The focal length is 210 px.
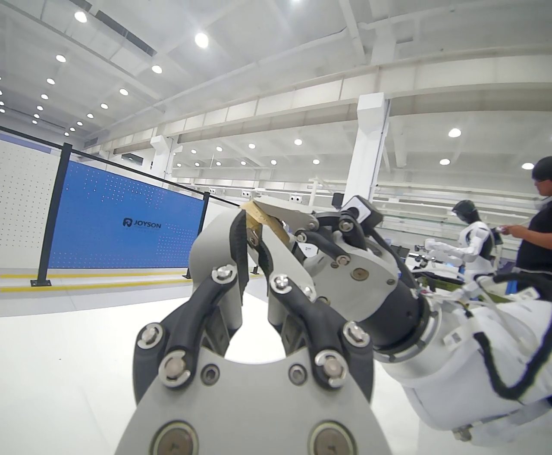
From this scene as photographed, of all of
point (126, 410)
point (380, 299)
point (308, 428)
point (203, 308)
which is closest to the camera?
point (308, 428)

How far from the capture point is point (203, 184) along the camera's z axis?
7.434 metres

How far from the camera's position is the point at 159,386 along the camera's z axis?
0.201ft

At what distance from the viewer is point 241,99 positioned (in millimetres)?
5007

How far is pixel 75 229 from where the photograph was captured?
163.5cm

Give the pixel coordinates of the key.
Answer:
(254, 235)

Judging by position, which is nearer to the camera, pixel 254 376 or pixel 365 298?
pixel 254 376

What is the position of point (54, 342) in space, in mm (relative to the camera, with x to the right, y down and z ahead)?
(-356, 194, 324)

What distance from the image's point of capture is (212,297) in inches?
3.59

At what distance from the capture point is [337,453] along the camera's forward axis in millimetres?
49

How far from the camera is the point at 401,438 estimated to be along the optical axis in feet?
0.926

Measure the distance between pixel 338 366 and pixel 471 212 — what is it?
103.71 inches

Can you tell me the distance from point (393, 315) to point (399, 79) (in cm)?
448.2

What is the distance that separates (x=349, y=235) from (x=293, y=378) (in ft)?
0.439

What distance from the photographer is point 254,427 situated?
0.054 meters

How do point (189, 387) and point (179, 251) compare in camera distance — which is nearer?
point (189, 387)

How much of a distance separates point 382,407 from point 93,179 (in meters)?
2.222

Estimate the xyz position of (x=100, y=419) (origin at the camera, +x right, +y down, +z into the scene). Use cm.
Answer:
(-19.7, 23.1, 22.6)
